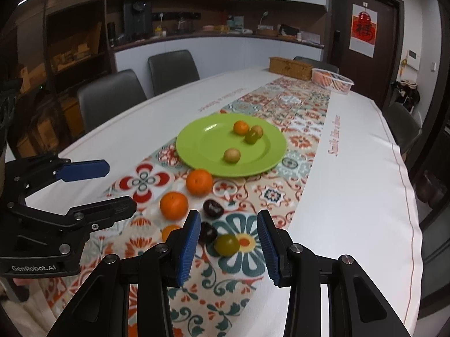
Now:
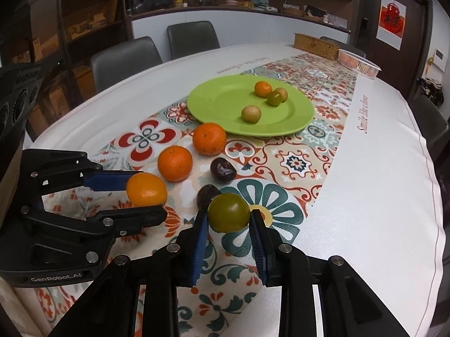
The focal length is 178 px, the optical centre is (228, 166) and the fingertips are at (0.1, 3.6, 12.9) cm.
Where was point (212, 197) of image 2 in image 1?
[207, 232]
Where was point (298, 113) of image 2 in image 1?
[273, 149]
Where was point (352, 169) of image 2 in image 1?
[322, 192]
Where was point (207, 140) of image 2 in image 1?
[198, 185]
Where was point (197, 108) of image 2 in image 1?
[185, 152]
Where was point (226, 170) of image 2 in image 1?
[216, 209]
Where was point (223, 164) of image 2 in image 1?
[213, 204]
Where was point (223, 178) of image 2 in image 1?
[214, 215]
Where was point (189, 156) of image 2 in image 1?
[185, 199]
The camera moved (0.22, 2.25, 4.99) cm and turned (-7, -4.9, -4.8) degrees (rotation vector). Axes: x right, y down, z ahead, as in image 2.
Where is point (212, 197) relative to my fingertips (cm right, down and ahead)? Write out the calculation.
Match in image 1: (207, 232)
Lens distortion: too large to triangulate
Estimated depth ≈ 15.7 cm
Right of the camera = (x − centre x) × depth / focal length = (212 − 228) × 15.7 / 178 = -1.4 cm
Down from the camera = (y − centre y) × depth / focal length = (197 − 166) × 15.7 / 178 = 2.7 cm
From the fingertips = (right, down, depth) − fingertips = (-1.4, 2.7, 15.7) − (0.1, 3.6, 12.9) = (-1.5, -0.9, 2.8) cm
If I closed now, would that point be between the fingertips? no
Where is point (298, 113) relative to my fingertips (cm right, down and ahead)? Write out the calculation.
Match in image 1: (273, 149)
Lens distortion: too large to triangulate
Estimated depth ≈ 26.6 cm
Right of the camera ≈ 11.3 cm
Down from the camera ≈ -8.6 cm
From the fingertips = (right, down, depth) − fingertips = (11.3, -8.6, 26.6) − (0.1, 3.6, 12.9) = (11.2, -12.2, 13.7) cm
If I closed now, would that point be between the fingertips? no
